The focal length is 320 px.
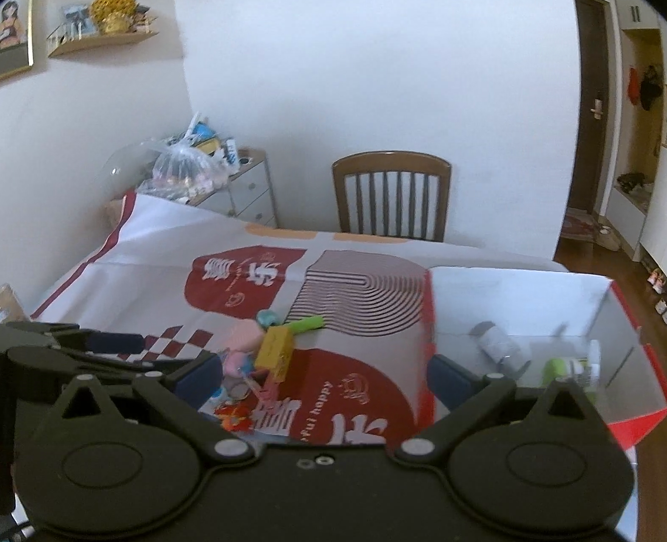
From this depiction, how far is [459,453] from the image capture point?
51 millimetres

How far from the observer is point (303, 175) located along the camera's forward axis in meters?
1.321

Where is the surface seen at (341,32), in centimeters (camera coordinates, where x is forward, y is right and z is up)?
(93.6, 3.5, 89.1)

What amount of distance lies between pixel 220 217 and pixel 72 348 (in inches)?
27.35

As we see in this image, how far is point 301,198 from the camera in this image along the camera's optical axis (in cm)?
138.7

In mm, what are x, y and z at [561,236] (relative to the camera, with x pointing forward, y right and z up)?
(2058, 1839, 296)

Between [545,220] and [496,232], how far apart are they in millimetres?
233

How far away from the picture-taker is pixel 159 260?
2.191ft

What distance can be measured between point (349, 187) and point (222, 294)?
841mm

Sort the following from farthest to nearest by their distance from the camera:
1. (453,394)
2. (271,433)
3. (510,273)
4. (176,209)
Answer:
(176,209), (510,273), (271,433), (453,394)

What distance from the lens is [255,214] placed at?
1282mm

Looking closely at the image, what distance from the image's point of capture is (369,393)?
355mm

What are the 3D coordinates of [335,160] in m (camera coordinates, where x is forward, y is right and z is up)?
(1.244, 0.008, 0.454)

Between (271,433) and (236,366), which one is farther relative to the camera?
(236,366)

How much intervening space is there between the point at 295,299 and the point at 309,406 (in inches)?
8.21

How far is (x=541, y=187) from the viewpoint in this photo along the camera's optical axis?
1042 millimetres

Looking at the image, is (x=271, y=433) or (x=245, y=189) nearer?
(x=271, y=433)

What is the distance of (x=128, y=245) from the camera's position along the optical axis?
0.763 m

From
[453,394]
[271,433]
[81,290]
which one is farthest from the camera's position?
[81,290]

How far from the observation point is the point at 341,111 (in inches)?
44.16

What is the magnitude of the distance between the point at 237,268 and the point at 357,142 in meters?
0.825

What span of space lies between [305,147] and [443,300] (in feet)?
3.449
